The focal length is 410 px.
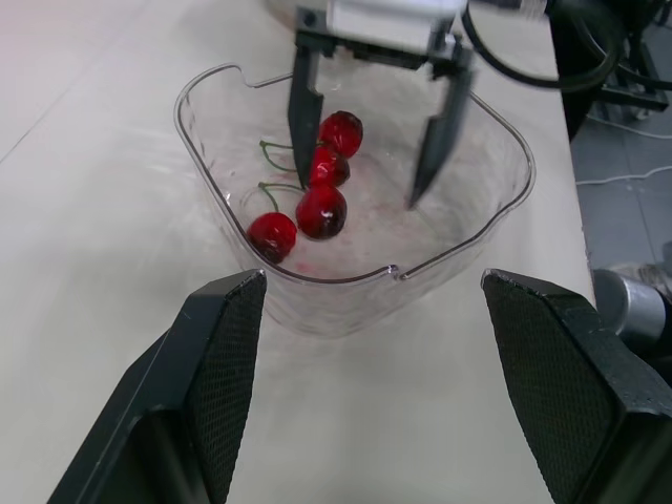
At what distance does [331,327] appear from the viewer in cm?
22.5

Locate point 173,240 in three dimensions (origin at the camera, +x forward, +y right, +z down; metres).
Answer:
(0.246, -0.098, -0.006)

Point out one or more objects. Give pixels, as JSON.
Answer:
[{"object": "clear bowl", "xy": [201, 126]}]

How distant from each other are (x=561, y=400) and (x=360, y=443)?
14.2cm

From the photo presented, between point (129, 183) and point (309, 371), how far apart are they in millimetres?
170

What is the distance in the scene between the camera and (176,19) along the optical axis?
37.8 centimetres

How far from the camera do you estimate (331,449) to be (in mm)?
188

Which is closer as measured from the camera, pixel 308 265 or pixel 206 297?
pixel 206 297

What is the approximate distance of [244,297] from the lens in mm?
85

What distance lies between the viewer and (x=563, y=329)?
2.69 inches

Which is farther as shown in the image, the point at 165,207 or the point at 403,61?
the point at 165,207

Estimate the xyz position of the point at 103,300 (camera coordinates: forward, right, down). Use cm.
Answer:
(22.1, -12.6, 2.7)

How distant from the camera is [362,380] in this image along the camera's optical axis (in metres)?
0.210

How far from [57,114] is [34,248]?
0.120m

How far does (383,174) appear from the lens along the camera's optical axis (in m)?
0.292

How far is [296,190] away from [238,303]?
0.663ft

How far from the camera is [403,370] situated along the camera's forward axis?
0.705ft

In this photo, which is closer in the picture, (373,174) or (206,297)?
(206,297)
